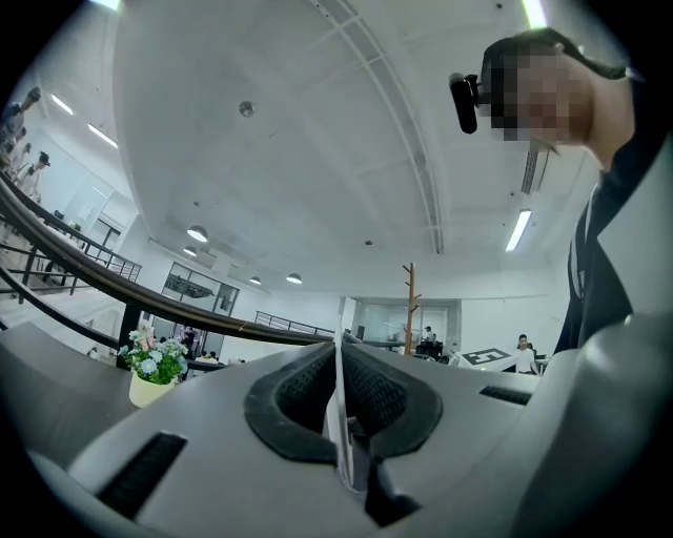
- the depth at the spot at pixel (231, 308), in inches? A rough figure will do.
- roughly 237 inches
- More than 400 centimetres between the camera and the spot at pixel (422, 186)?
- no
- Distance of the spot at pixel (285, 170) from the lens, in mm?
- roughly 2800 millimetres
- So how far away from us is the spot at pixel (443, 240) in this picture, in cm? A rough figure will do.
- roughly 339 centimetres
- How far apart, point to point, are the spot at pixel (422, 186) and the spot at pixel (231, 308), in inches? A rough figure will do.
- roughly 303 inches
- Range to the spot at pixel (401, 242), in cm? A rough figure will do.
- roughly 420 centimetres
